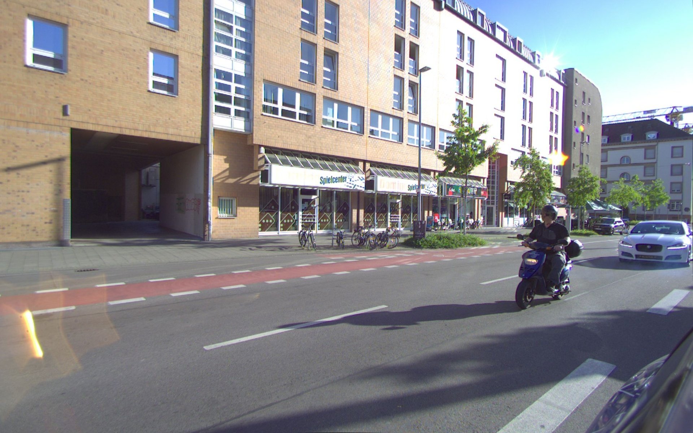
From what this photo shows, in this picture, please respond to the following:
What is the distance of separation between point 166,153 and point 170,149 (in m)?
1.71

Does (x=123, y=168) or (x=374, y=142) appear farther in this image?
(x=123, y=168)

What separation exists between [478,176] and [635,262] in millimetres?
22304

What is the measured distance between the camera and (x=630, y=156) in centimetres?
6983

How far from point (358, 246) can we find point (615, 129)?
268 feet

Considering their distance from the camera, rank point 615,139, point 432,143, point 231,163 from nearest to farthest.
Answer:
point 231,163, point 432,143, point 615,139

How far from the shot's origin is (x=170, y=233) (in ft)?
59.2

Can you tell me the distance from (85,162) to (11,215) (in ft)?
53.3

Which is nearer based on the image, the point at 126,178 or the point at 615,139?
the point at 126,178

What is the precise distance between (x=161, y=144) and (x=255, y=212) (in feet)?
18.2

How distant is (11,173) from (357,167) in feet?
53.9

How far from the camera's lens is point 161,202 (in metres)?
22.6

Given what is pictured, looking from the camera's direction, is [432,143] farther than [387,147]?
Yes

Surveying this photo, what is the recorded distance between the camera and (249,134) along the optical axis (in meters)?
18.4

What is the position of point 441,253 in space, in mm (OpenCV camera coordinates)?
(4060, 1597, 14588)

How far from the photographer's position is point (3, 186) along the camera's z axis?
40.2ft

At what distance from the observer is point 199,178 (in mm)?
17230

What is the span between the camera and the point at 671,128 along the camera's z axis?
67.3 meters

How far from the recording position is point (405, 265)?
1082 cm

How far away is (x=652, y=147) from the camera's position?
67637 millimetres

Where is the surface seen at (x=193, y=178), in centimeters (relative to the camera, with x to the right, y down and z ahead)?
(-744, -162, 1792)

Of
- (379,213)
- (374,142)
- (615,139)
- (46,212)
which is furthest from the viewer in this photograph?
(615,139)

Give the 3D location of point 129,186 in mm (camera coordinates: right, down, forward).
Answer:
(-17272, -2058, 29117)
